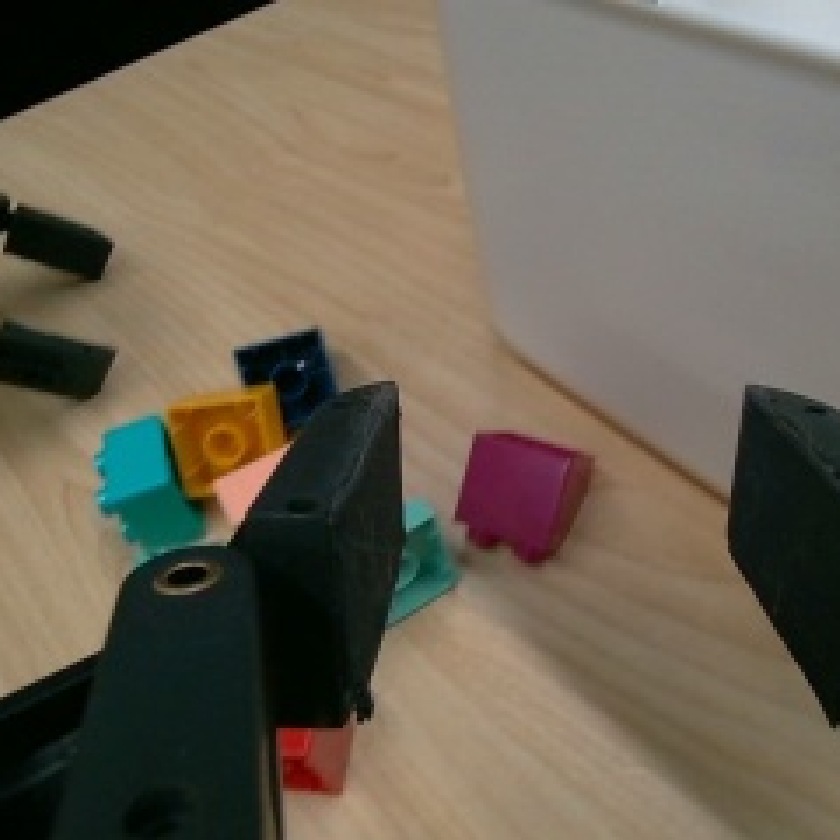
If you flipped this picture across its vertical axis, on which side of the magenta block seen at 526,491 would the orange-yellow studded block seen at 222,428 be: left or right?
Right.
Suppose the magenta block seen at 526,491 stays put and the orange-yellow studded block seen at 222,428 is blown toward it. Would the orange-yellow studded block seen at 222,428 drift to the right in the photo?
Yes.
